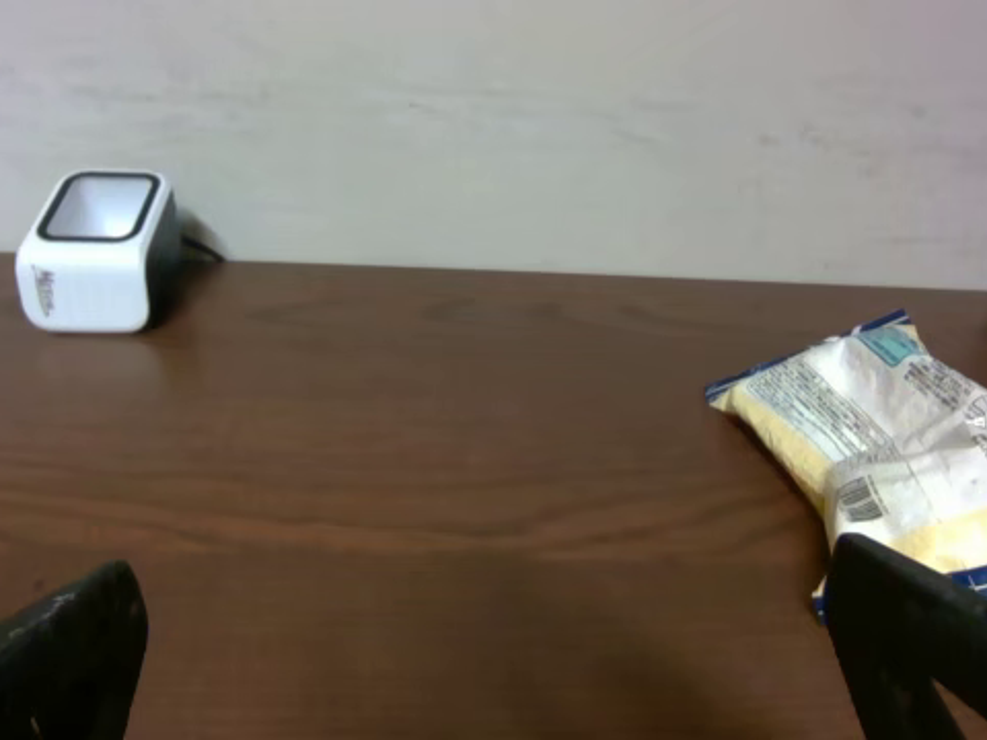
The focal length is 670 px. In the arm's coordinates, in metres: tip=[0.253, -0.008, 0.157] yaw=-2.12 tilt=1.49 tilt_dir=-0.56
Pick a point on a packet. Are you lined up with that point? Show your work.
Packet: pixel (930, 465)
Spot straight below the gripper: below the picture
Gap right in the picture ≈ 0.219 m
Gap up in the picture ≈ 0.181 m
Picture right, in the arm's axes = (cos(yaw), sin(yaw)) = (cos(-2.12), sin(-2.12)) = (-0.522, -0.853)
Picture up, in the arm's axes = (-sin(yaw), cos(yaw)) = (0.853, -0.522)
Move = gap right × picture right + gap up × picture up = 0.219 × (-0.522, -0.853) + 0.181 × (0.853, -0.522) = (0.040, -0.281) m
New position = tip + move = (0.253, -0.008) + (0.040, -0.281) = (0.293, -0.289) m
Distance to move = √(0.040² + (-0.281)²) = 0.284 m
Lined up (within 0.02 m)? 0.284 ≥ 0.02, so no
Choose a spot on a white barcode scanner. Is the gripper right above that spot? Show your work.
White barcode scanner: pixel (97, 264)
Spot straight below the gripper: below the picture
Gap right in the picture ≈ -0.246 m
Gap up in the picture ≈ 0.356 m
Picture right, in the arm's axes = (cos(yaw), sin(yaw)) = (cos(-2.12), sin(-2.12)) = (-0.522, -0.853)
Picture up, in the arm's axes = (-sin(yaw), cos(yaw)) = (0.853, -0.522)
Move = gap right × picture right + gap up × picture up = -0.246 × (-0.522, -0.853) + 0.356 × (0.853, -0.522) = (0.432, 0.024) m
New position = tip + move = (0.253, -0.008) + (0.432, 0.024) = (0.685, 0.016) m
Distance to move = √(0.432² + 0.024²) = 0.433 m
Lined up (within 0.02 m)? 0.433 ≥ 0.02, so no
